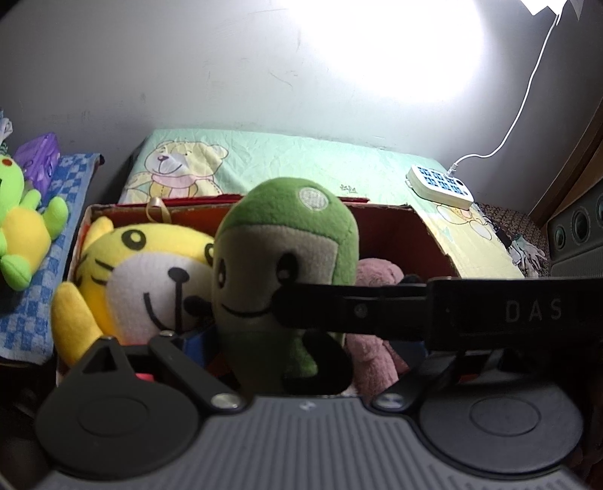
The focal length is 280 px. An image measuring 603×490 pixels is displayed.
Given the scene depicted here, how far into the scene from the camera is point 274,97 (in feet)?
1.71

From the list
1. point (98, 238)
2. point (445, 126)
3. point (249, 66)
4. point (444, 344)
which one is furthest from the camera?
point (445, 126)

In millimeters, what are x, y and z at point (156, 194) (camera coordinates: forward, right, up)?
(360, -224, 83)

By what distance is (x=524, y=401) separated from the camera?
4.8 cm

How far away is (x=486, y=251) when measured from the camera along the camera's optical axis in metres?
0.51

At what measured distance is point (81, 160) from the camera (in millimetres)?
373

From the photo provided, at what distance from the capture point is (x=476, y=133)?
71.6 cm

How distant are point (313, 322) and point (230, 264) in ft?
0.14

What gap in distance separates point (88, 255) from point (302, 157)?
1.546 ft

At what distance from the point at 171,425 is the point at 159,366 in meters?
0.03

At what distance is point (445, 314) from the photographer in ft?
0.22

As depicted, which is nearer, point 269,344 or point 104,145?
point 269,344

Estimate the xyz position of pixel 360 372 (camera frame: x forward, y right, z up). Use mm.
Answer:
(197, 38, -92)

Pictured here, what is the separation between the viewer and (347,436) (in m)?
0.05

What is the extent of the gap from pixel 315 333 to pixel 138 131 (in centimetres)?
59.5

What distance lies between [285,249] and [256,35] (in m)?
0.51

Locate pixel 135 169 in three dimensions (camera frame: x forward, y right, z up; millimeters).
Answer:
(385, -289, 136)

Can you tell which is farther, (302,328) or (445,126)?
(445,126)

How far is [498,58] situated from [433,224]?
1.845ft

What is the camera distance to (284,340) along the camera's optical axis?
11.1cm

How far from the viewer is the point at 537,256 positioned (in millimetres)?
834

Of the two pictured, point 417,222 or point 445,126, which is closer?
point 417,222

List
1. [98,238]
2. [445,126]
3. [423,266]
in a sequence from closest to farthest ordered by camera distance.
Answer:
[98,238], [423,266], [445,126]
